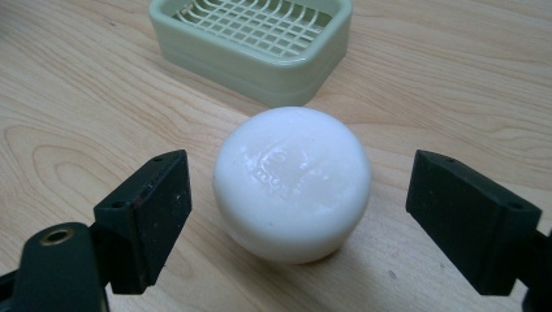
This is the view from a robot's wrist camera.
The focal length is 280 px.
<question>what is distance between the point at (x=298, y=135) and the pale green soap dish at (x=261, y=39)
Measure in mm. Leave out the unit.</question>
<answer>99</answer>
<question>what is distance between the point at (x=387, y=163) and the point at (x=470, y=20)
Measure in mm. Leave out the unit.</question>
<answer>158</answer>
<question>what is distance between the point at (x=211, y=271) and the point at (x=142, y=125)
Measure in mm. Leave out the unit.</question>
<answer>99</answer>
